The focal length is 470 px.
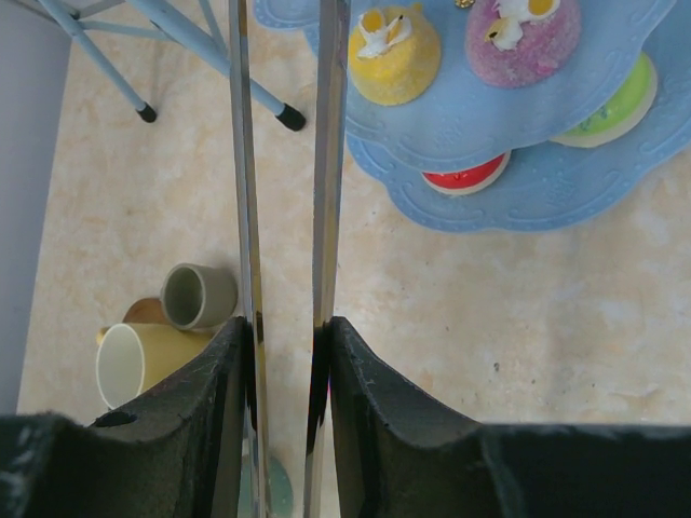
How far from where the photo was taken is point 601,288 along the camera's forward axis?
0.320 m

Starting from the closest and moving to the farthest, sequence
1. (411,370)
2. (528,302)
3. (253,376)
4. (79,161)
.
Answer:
1. (253,376)
2. (528,302)
3. (411,370)
4. (79,161)

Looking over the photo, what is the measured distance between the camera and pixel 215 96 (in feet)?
1.751

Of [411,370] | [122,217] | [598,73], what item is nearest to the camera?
[598,73]

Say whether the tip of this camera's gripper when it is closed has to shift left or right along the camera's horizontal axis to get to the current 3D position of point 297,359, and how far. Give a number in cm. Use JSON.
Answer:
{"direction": "left", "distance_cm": 2.9}

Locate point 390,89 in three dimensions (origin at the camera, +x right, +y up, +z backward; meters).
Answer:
(0.026, 0.100, -0.278)

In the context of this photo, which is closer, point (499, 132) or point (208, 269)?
point (499, 132)

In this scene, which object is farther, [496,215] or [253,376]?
[496,215]

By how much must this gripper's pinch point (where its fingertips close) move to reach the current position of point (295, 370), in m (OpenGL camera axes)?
(-0.031, -0.084, -0.291)

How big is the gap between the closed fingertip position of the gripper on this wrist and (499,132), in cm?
17.7

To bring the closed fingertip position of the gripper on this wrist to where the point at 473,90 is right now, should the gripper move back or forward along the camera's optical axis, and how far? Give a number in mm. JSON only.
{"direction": "forward", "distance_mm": 124}

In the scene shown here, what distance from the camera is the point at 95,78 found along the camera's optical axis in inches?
26.83

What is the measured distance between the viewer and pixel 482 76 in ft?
0.872

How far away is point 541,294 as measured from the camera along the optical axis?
337 mm

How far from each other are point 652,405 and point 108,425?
32.9 centimetres

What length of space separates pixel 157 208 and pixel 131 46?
260mm

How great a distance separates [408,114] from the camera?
286mm

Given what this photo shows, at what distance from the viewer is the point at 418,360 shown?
37.8cm

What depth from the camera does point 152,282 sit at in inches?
22.08

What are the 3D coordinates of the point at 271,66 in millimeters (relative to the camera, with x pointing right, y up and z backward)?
(-79, 205, -492)

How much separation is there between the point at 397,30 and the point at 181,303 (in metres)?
0.346

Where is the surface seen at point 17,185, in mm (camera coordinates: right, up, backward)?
(-553, 125, -737)

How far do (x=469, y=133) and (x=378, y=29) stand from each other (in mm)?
76

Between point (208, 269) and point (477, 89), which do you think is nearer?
point (477, 89)

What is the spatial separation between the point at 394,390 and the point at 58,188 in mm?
792

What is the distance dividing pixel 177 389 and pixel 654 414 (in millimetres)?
313

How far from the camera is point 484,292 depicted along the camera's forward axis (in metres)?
0.357
